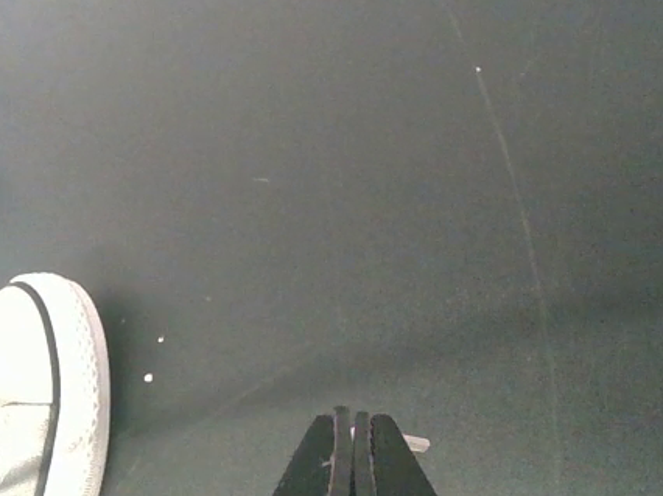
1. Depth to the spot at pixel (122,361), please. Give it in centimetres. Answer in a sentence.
The z-distance from the camera to the spot at pixel (122,361) is 28.6 cm.
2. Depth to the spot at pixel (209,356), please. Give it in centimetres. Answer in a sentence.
The z-distance from the camera to the spot at pixel (209,356) is 25.2 cm.
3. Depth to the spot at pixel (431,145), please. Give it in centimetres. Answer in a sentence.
The z-distance from the camera to the spot at pixel (431,145) is 21.3 cm.
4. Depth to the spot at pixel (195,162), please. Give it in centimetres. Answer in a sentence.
The z-distance from the camera to the spot at pixel (195,162) is 29.2 cm.
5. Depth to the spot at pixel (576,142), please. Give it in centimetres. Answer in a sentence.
The z-distance from the camera to the spot at pixel (576,142) is 18.2 cm.
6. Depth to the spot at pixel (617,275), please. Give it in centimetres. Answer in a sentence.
The z-distance from the camera to the spot at pixel (617,275) is 16.6 cm.
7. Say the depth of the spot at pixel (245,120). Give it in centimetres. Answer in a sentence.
Measured from the camera, the spot at pixel (245,120) is 27.7 cm away.
